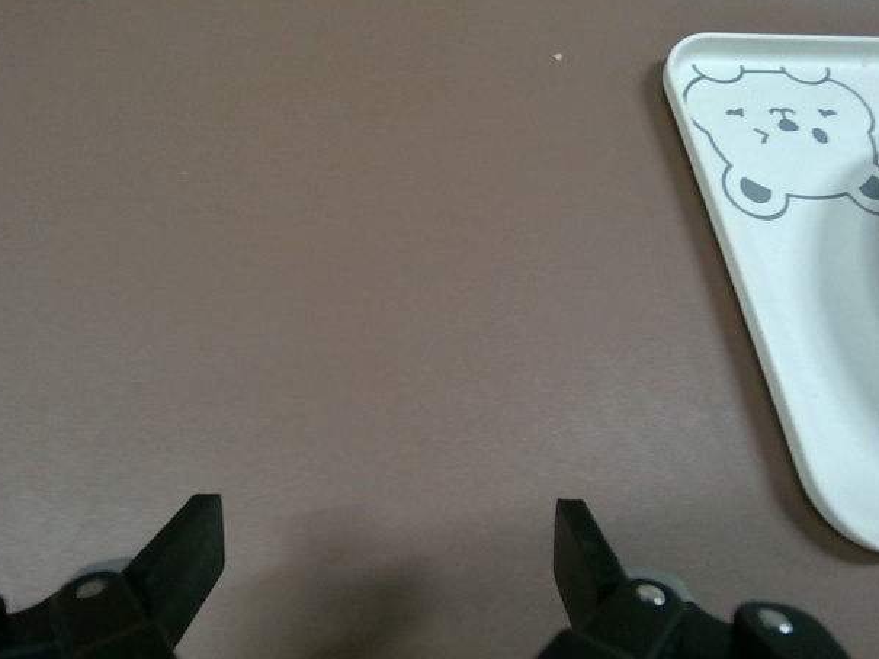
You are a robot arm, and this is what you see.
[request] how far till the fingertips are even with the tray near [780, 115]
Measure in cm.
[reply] 16cm more.
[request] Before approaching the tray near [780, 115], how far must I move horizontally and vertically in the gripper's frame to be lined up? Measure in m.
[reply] It's 0.20m to the right and 0.16m up in the gripper's frame.
